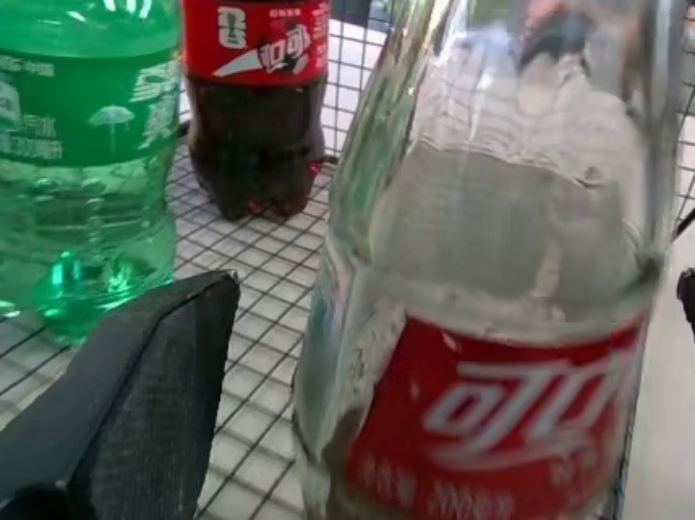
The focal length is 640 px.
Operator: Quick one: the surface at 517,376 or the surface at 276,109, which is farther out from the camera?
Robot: The surface at 276,109
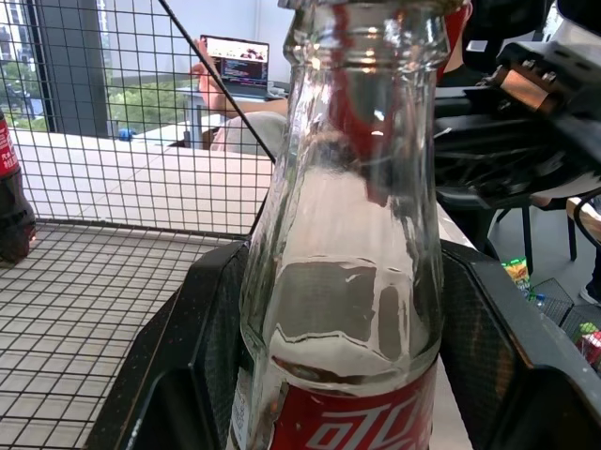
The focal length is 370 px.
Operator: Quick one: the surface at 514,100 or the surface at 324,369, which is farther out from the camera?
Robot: The surface at 514,100
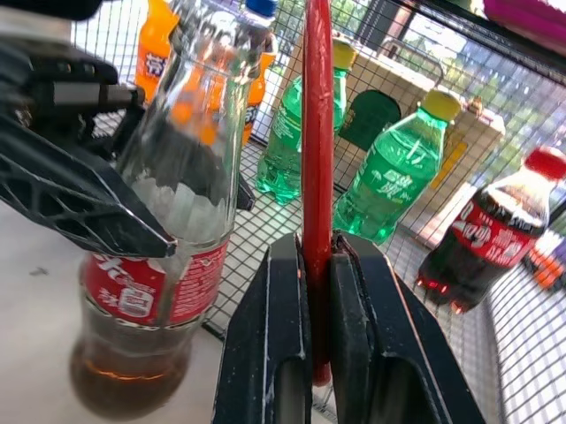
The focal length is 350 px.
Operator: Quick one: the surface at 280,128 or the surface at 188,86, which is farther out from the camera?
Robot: The surface at 280,128
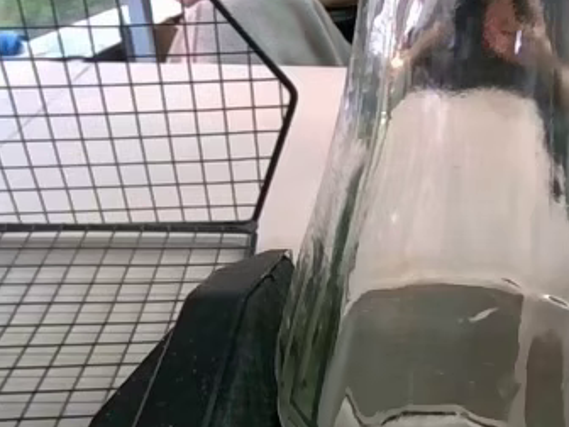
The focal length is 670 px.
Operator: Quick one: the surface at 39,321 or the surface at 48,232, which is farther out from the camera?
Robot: The surface at 48,232
